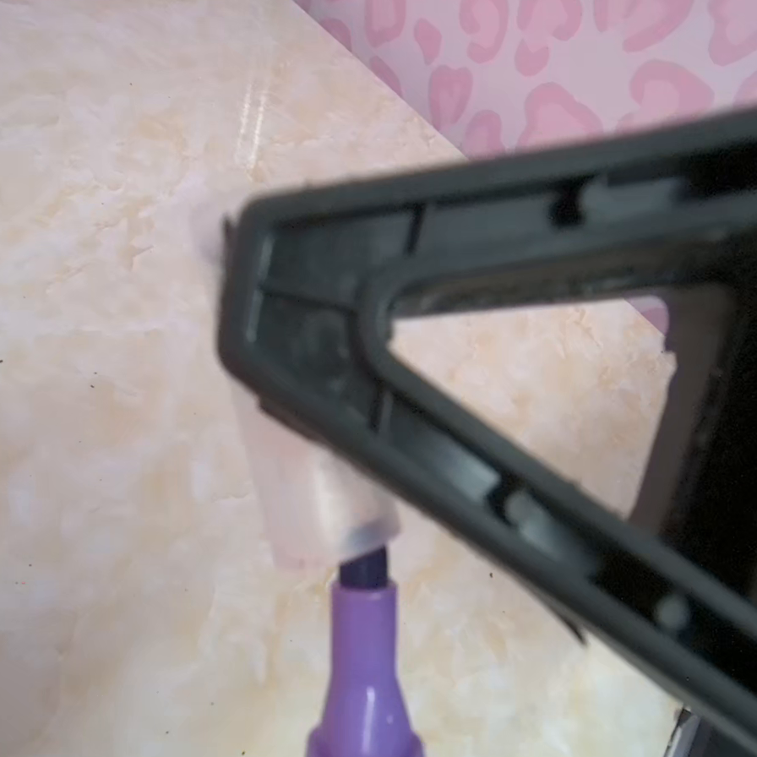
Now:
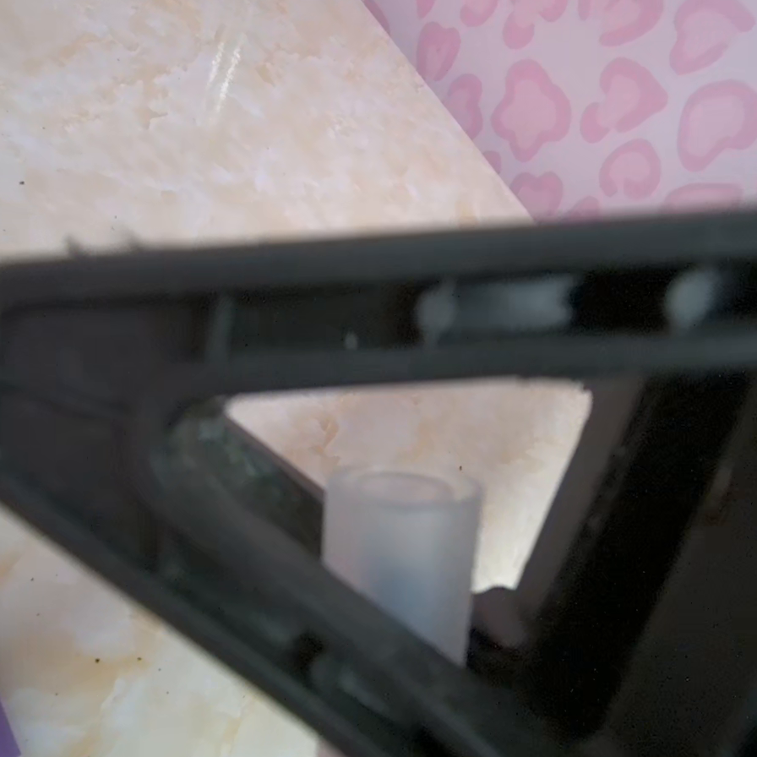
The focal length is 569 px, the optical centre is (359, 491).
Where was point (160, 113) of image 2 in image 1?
[144, 248]
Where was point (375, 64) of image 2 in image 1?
[379, 128]
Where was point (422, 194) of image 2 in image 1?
hidden
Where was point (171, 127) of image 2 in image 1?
[155, 260]
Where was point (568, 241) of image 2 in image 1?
moved
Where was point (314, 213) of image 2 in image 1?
hidden
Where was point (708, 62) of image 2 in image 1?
out of view
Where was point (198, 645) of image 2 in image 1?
moved
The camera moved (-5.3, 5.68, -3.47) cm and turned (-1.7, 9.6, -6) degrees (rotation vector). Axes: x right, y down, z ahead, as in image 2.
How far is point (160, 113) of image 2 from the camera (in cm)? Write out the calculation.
Match in image 1: (144, 248)
Lens distortion: small, but non-square pixels can throw off triangulation
Estimated depth ≈ 37.8 cm
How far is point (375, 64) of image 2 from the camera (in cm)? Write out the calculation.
Match in image 1: (379, 128)
Lens distortion: small, but non-square pixels can throw off triangulation
Estimated depth ≈ 57.6 cm
